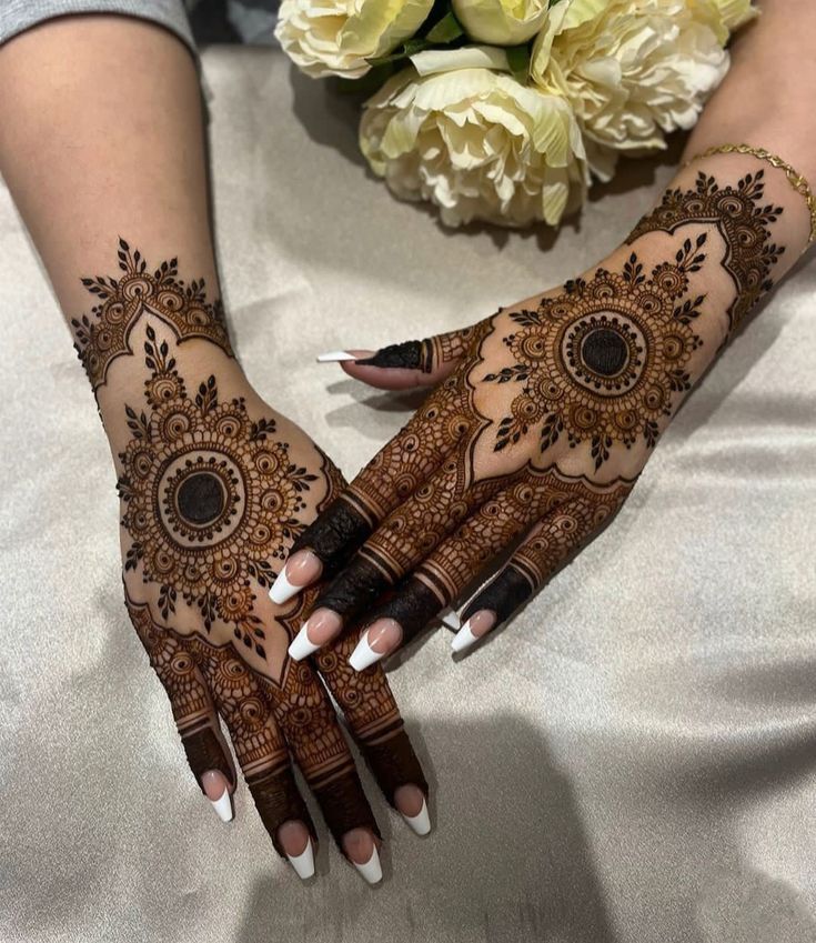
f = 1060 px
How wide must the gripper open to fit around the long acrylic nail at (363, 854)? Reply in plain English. Somewhere near 1.1 centimetres.
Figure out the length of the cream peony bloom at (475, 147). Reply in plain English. About 9.1 centimetres, I think.
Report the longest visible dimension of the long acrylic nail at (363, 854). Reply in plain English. I'd say 2.1 centimetres.
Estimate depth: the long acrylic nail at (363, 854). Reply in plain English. 38.1 centimetres from the camera.
